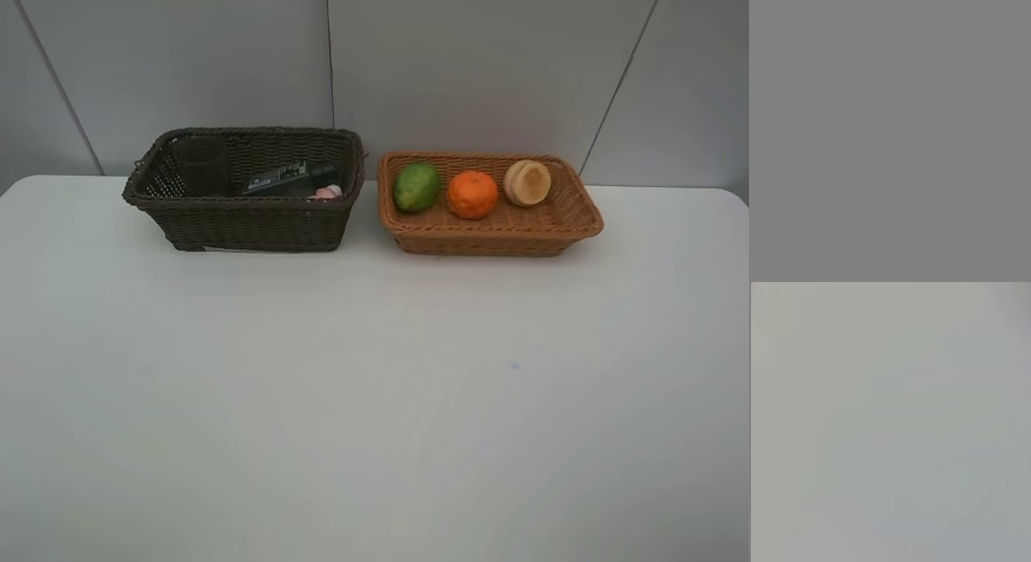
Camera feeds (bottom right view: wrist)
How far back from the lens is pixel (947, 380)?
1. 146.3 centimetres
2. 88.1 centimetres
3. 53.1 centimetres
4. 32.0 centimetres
3
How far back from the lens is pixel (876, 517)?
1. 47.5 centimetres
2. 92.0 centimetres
1
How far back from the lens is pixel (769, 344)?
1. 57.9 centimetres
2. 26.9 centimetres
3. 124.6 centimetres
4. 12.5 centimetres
1
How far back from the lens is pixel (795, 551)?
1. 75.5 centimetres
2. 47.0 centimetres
2
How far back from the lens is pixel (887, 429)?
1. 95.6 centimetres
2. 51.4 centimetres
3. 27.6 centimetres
2
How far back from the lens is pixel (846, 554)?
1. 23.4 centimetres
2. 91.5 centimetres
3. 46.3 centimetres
3
